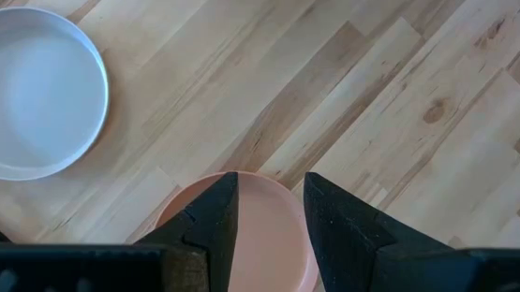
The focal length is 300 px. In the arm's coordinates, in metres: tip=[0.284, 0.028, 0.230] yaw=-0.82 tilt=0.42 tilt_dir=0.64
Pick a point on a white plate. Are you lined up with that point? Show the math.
White plate: pixel (27, 82)
Spot straight below the gripper: (247, 164)
Gap right in the picture ≈ -0.248 m
Gap up in the picture ≈ 0.093 m
Picture right, in the arm's axes = (cos(yaw), sin(yaw)) = (cos(-0.82), sin(-0.82)) = (0.682, -0.731)
Picture up, in the arm's axes = (-sin(yaw), cos(yaw)) = (0.731, 0.682)
Move = gap right · picture right + gap up · picture up = -0.248 · (0.682, -0.731) + 0.093 · (0.731, 0.682) = (-0.101, 0.245) m
Target = tip + move = (0.284, 0.028) + (-0.101, 0.245) = (0.183, 0.273) m
Distance to move = √((-0.101)² + 0.245²) = 0.265 m
Lined up (within 0.02 m)? 0.265 ≥ 0.02, so no
